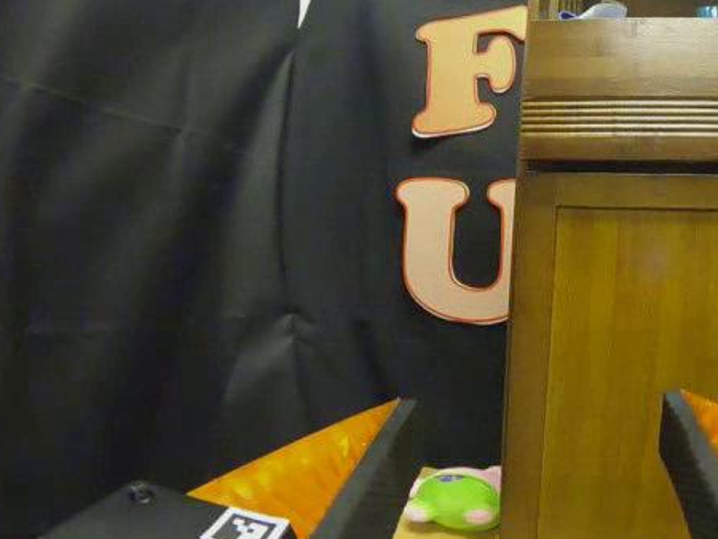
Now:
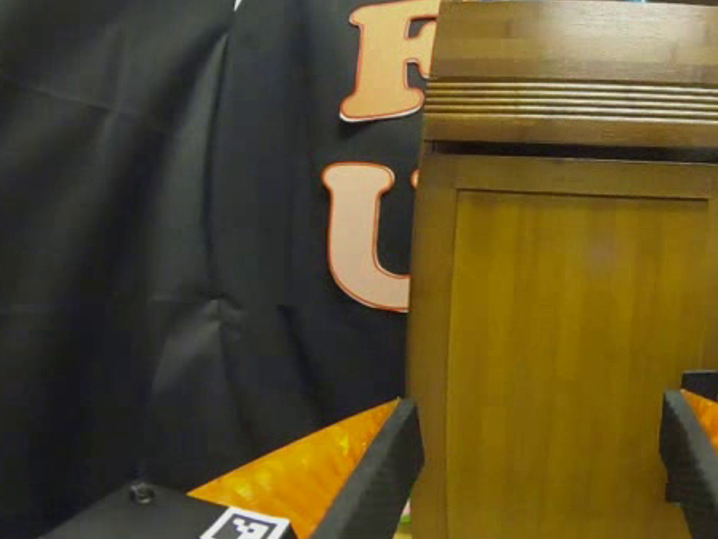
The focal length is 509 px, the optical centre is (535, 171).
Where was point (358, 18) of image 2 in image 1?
[424, 34]
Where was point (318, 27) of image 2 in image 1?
[384, 44]
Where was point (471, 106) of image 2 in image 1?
[568, 124]
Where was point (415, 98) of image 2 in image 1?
[489, 113]
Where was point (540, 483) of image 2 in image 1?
[632, 492]
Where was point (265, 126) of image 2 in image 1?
[337, 143]
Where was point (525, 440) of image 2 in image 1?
[620, 450]
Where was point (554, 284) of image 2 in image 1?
[653, 297]
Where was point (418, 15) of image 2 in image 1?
[486, 29]
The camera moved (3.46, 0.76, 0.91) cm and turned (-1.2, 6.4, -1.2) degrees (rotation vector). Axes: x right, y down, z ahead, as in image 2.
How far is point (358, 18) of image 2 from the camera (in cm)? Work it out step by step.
In image 1: (424, 34)
Lens distortion: too large to triangulate
Estimated depth ≈ 102.2 cm
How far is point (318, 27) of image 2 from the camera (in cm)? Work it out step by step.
In image 1: (384, 44)
Lens distortion: too large to triangulate
Estimated depth ≈ 104.3 cm
